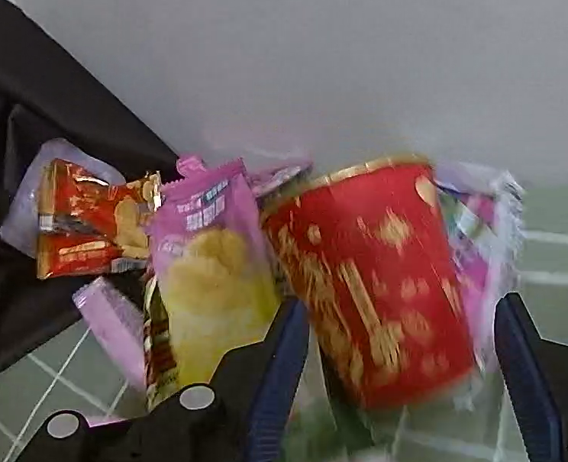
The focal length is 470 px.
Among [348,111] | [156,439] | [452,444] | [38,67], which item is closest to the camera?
[156,439]

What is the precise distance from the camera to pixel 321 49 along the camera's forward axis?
0.215 meters

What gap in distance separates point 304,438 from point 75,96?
9.24 inches

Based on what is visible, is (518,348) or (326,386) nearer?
(518,348)

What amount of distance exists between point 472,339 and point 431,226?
0.151 feet

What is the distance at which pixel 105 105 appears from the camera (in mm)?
278

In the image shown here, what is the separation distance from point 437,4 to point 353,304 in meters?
0.125

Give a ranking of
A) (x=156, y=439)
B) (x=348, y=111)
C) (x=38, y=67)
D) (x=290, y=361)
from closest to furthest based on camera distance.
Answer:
1. (x=156, y=439)
2. (x=290, y=361)
3. (x=348, y=111)
4. (x=38, y=67)

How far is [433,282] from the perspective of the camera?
160 mm

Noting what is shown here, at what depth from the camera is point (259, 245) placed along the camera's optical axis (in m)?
0.220

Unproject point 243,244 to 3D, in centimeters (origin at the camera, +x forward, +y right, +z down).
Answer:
(22.1, -1.9, 0.7)

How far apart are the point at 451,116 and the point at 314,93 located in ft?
0.238

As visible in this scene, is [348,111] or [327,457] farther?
[348,111]

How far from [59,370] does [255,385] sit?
0.212 meters

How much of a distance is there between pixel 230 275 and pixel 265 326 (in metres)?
0.030

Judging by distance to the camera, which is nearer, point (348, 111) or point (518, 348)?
point (518, 348)

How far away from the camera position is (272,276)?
211 mm

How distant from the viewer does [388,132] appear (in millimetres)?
230

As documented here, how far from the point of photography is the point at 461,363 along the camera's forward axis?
15.6 cm

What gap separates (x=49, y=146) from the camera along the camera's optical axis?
27.4 centimetres

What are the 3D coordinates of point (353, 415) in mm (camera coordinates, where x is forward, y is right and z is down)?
(172, 24, 72)

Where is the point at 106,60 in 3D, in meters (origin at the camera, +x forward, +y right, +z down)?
(0.302, -0.131, -0.114)

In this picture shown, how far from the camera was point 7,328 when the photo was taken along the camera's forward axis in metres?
0.254
